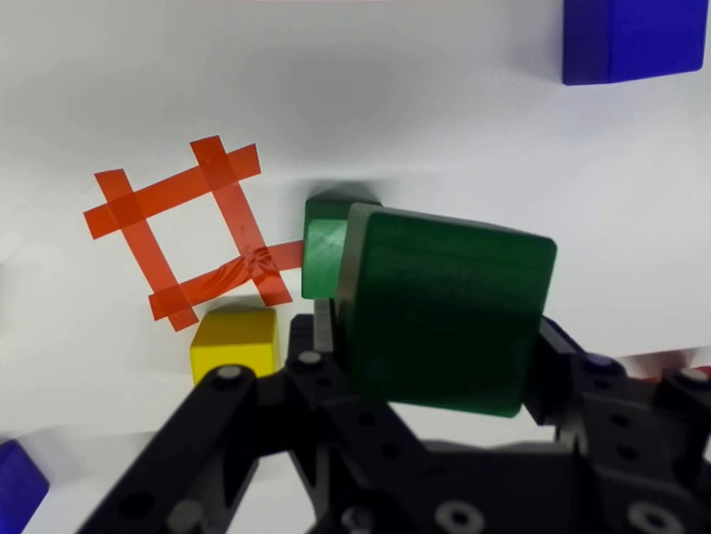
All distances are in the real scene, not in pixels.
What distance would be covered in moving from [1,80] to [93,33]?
0.062 m

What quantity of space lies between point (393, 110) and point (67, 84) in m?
0.193

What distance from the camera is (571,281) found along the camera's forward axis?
0.358 meters

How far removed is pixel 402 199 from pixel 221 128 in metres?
0.121

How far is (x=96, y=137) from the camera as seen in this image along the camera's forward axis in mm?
296

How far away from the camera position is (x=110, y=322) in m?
0.333

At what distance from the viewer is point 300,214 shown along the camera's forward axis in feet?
1.061

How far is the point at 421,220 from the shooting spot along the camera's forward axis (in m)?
0.135

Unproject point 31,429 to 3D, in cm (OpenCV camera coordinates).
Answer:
(-23.5, 11.8, 35.2)

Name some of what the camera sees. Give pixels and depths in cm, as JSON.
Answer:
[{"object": "yellow cube", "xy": [235, 342], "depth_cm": 29.7}, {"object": "red tape square", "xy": [240, 222], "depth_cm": 32.1}]

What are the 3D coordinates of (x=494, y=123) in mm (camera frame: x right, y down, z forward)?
(85, -88, 319)

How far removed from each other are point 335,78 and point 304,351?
216 millimetres

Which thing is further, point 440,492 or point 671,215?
point 671,215

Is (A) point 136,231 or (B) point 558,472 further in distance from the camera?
(A) point 136,231

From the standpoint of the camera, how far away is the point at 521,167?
33.0 centimetres

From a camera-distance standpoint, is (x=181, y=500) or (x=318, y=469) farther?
(x=318, y=469)

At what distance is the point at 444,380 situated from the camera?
0.141m

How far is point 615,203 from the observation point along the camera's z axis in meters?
0.344
